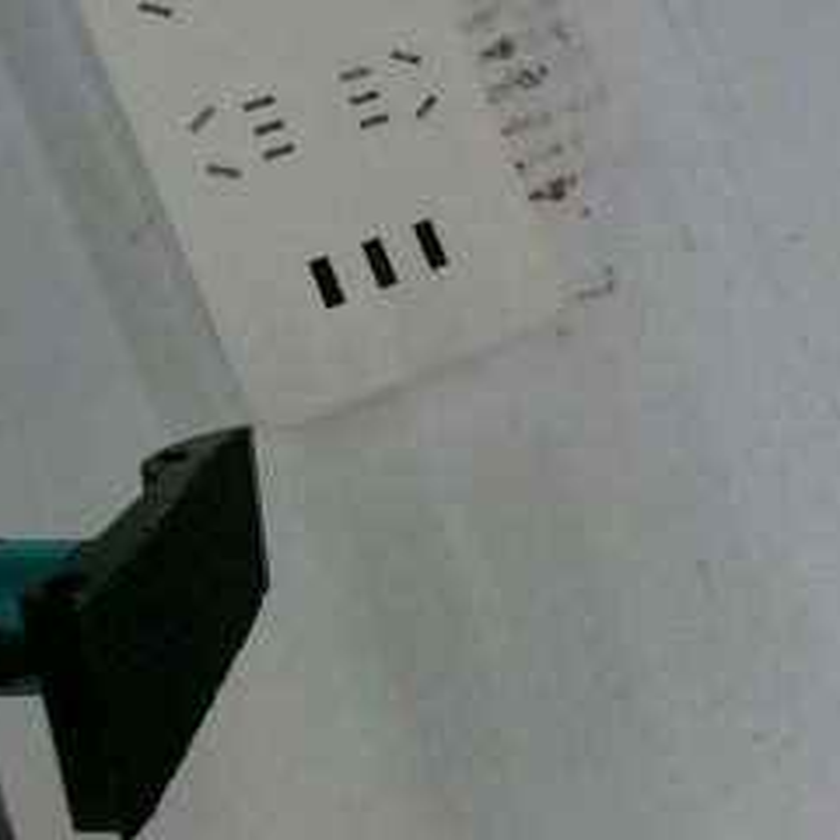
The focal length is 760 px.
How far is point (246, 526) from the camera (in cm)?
9.8
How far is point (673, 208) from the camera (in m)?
0.239
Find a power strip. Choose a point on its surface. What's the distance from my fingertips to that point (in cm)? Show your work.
Where the fingertips would meet: at (545, 463), depth: about 11.2 cm
Power strip: at (341, 211), depth: about 18.7 cm
Ahead = object depth - fingertip depth = 18.7 - 11.2 = 7.5 cm
Right of the fingertips: about -4.4 cm
Down from the fingertips: about -5.8 cm
Total distance = sqrt(ahead^2 + right^2 + down^2) = sqrt(7.5^2 + (-4.4)^2 + (-5.8)^2) = 10.5 cm
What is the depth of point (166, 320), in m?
0.204
